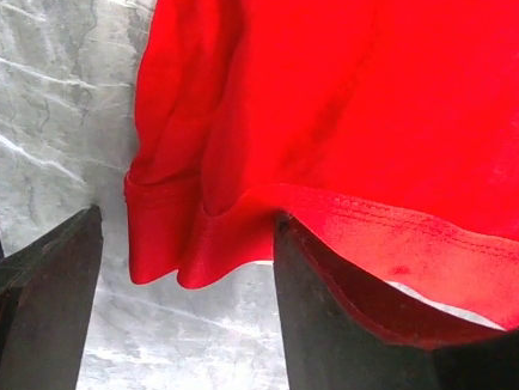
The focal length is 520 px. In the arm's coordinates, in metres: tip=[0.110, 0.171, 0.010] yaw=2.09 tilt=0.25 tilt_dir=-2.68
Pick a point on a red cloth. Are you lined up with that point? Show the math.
Red cloth: at (420, 71)
Spot straight below the gripper: (183, 220)
Offset right in the picture ≈ 0.058 m
Offset up in the picture ≈ 0.047 m
Picture right, in the arm's axes = (cos(yaw), sin(yaw)) = (cos(2.09), sin(2.09)) = (-0.496, 0.868)
Picture up, in the arm's axes = (-sin(yaw), cos(yaw)) = (-0.868, -0.496)
Move = offset right × picture right + offset up × picture up = 0.058 × (-0.496, 0.868) + 0.047 × (-0.868, -0.496) = (-0.070, 0.027) m
Target = tip + move = (0.110, 0.171) + (-0.070, 0.027) = (0.040, 0.198) m
Distance to move = √((-0.070)² + 0.027²) = 0.075 m
Lined up (within 0.02 m)? 0.075 ≥ 0.02, so no
